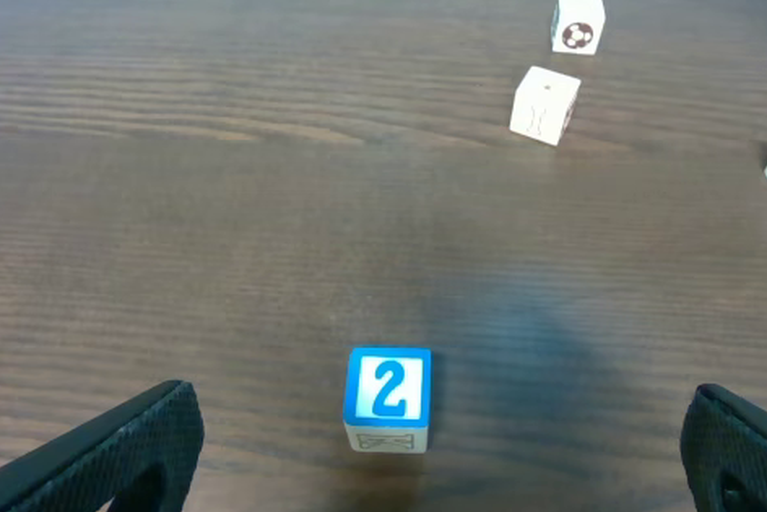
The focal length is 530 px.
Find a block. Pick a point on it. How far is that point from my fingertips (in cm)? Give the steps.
Where the fingertips would meet: pixel (432, 411), depth ~ 9.5 cm
Block: pixel (389, 369), depth ~ 19.0 cm
Forward = object depth - fingertip depth = 19.0 - 9.5 = 9.5 cm
Right of the fingertips ~ -1.6 cm
Down from the fingertips ~ 1.9 cm
Straight-line distance = sqrt(forward**2 + right**2 + down**2) = sqrt(9.5**2 + (-1.6)**2 + 1.9**2) = 9.8 cm
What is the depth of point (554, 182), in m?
0.295
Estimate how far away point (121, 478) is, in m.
0.074
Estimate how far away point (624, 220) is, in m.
0.280
